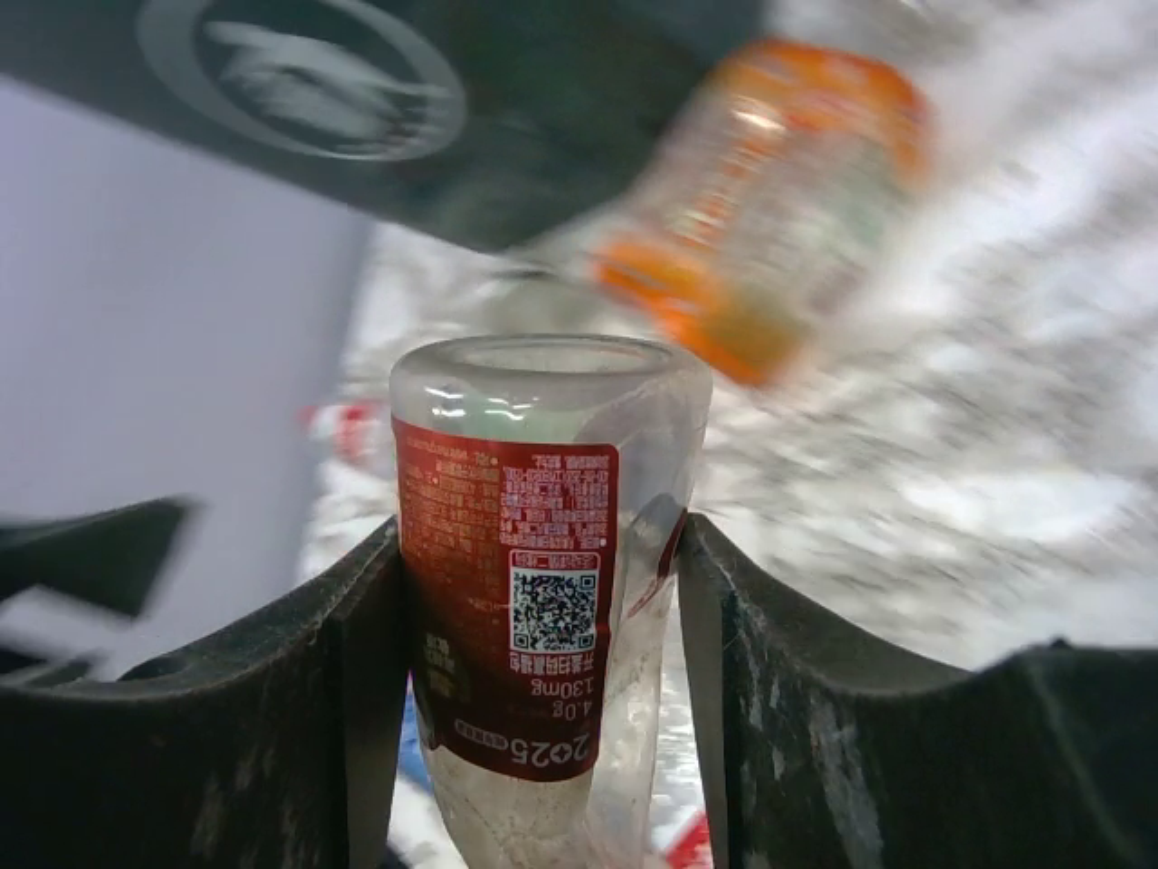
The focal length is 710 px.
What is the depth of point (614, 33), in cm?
30.9
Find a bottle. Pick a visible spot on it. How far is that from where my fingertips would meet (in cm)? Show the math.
Where the fingertips would meet: pixel (556, 533), depth ≈ 14.9 cm
Bottle: pixel (549, 448), depth ≈ 10.3 cm
Forward = object depth - fingertip depth = 10.3 - 14.9 = -4.6 cm
Right of the fingertips ≈ 0.1 cm
Down from the fingertips ≈ -1.8 cm
Distance = √(forward² + right² + down²) = √((-4.6)² + 0.1² + (-1.8)²) = 4.9 cm
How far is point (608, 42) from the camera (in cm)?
31.2
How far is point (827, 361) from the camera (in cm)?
31.9
